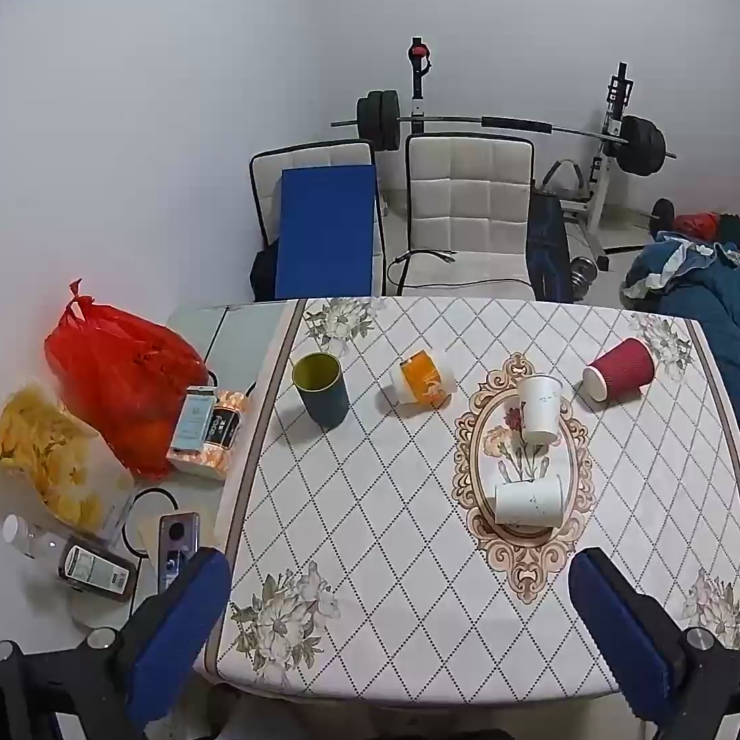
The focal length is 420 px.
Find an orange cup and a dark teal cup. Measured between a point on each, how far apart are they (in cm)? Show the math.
Orange cup: at (425, 376), depth ≈ 60.2 cm
Dark teal cup: at (321, 386), depth ≈ 60.6 cm
Gap across the image ≈ 15.5 cm
Depth gap = 60.6 − 60.2 = 0.4 cm
Total distance = √(gap across the image² + depth gap²) = √(15.5² + 0.4²) = 15.5 cm
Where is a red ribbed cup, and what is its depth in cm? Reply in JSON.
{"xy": [619, 369], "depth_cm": 58.8}
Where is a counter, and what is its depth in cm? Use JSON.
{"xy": [406, 601], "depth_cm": 50.4}
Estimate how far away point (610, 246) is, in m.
2.016
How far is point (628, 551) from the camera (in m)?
0.509
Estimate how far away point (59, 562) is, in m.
0.396
